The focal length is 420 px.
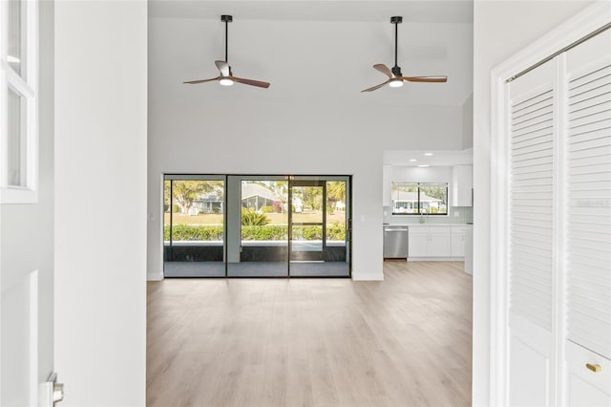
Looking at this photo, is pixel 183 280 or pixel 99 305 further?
pixel 183 280

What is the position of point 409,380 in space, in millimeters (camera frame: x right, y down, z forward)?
(794, 1358, 3195)

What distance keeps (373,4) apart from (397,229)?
237 inches

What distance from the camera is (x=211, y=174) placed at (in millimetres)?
7789

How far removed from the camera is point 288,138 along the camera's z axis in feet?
25.3

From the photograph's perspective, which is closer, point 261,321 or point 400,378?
point 400,378

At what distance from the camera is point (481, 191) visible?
2.30 m

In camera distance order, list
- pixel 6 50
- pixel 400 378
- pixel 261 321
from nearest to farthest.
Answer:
pixel 6 50
pixel 400 378
pixel 261 321

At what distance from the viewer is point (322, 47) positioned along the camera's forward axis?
6441 mm

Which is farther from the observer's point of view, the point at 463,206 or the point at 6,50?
the point at 463,206

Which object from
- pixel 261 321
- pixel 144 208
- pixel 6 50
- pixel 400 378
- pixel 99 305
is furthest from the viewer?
pixel 261 321

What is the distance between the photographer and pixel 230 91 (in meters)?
7.43

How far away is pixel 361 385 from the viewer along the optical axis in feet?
10.2

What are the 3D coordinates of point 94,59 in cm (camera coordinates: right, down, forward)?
(-76, -52, 151)

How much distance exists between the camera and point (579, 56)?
60.8 inches

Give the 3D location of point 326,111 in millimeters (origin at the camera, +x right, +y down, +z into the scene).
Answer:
(397, -1704, 7711)

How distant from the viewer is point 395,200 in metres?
11.1

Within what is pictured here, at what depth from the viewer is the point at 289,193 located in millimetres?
7926

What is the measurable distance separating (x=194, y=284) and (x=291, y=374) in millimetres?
4372

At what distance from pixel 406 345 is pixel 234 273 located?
177 inches

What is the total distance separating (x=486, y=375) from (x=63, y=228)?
7.08 feet

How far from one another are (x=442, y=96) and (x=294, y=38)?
9.78ft

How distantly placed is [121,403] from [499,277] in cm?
189
